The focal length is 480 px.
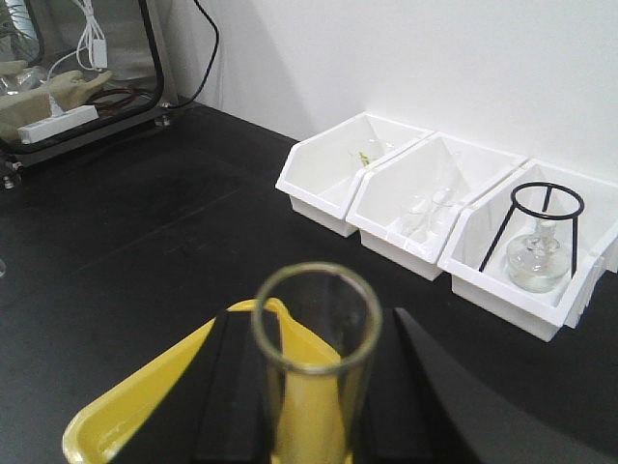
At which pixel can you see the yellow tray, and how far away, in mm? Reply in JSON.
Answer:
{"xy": [107, 425], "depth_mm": 500}

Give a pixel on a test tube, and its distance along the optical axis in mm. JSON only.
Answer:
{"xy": [311, 411], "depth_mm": 82}

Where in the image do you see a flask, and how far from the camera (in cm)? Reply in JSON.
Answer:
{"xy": [533, 266], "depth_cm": 62.3}

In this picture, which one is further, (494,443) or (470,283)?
(470,283)

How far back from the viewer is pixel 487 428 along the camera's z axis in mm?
70

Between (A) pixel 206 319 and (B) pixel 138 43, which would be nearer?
(A) pixel 206 319

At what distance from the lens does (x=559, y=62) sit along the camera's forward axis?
621 mm

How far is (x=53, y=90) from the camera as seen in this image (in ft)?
3.636

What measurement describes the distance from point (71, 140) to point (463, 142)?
0.818 m

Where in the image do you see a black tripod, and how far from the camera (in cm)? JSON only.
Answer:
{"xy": [492, 243], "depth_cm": 62.2}

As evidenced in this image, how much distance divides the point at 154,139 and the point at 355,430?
1137 mm

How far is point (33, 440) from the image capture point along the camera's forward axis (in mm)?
507

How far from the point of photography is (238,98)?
3.872 feet

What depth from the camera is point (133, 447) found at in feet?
0.230

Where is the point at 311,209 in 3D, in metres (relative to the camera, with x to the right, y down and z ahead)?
(0.006, -0.012, 0.790)

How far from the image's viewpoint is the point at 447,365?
0.291 ft

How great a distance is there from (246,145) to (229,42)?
9.79 inches

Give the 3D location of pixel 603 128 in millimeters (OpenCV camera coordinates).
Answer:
(379, -114, 619)

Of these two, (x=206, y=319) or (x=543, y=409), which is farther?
(x=206, y=319)

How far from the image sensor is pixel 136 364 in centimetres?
58.2
